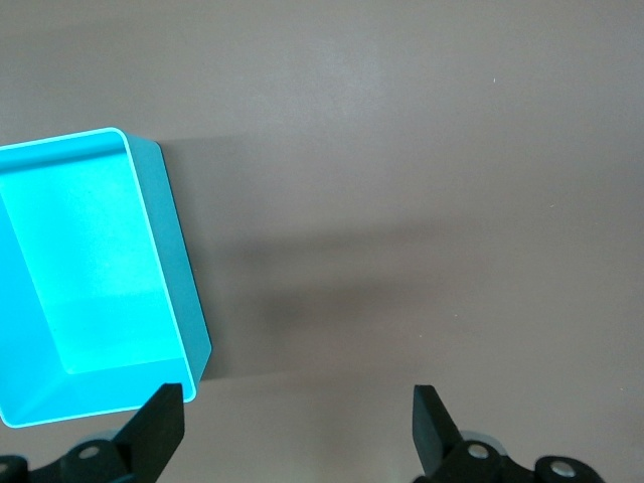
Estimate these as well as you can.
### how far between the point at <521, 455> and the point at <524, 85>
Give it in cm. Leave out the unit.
54.3

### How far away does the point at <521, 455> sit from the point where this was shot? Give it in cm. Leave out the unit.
60.2

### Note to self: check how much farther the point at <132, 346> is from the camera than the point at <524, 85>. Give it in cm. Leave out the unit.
8.1

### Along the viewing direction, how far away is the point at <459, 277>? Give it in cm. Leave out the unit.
53.2

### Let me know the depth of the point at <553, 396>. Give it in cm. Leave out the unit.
57.8

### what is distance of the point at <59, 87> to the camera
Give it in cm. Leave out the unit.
47.3

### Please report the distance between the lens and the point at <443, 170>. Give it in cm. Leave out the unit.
49.8

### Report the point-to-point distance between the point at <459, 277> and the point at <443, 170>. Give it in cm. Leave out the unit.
14.7

